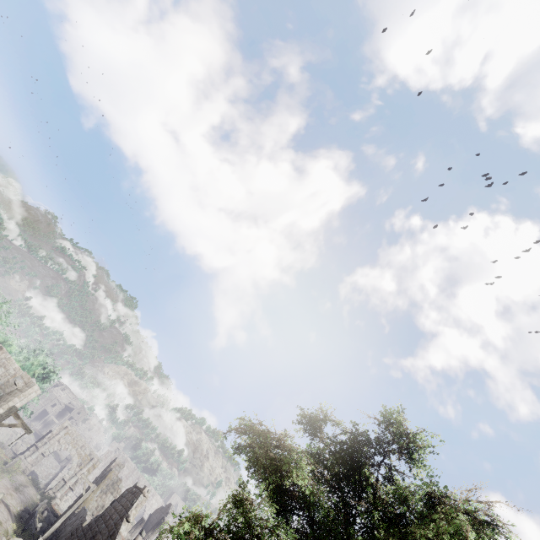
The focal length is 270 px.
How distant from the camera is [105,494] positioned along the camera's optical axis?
2964 centimetres

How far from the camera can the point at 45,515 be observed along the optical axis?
27031mm

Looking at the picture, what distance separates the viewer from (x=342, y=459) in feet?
33.8

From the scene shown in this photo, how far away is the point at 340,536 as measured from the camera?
8109mm

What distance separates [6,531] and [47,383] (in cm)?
1598

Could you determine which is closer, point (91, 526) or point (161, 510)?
point (91, 526)

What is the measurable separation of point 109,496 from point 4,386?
21.6m

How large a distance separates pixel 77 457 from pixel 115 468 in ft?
32.9

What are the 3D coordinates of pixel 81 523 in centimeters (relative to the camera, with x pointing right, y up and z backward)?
(-1561, -2098, -2234)

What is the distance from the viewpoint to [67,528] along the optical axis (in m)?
23.3

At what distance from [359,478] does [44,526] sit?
30438 mm

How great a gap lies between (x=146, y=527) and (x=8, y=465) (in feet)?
61.8

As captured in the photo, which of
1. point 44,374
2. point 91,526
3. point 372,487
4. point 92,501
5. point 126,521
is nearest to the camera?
point 372,487

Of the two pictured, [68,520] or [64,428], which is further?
[64,428]

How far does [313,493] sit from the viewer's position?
8.65m

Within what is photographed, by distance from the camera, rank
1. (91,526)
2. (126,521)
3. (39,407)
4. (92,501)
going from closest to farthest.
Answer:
(126,521)
(91,526)
(92,501)
(39,407)

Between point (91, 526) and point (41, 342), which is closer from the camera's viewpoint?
point (91, 526)

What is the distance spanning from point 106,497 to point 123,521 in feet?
54.0

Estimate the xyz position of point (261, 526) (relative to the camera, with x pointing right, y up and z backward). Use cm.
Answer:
(-20, -655, -688)

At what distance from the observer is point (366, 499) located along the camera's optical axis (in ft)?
28.8

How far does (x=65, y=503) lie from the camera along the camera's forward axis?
50.2 meters

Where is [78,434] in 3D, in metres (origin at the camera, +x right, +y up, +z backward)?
(-26.53, -22.80, -37.31)

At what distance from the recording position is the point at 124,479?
60.8 meters
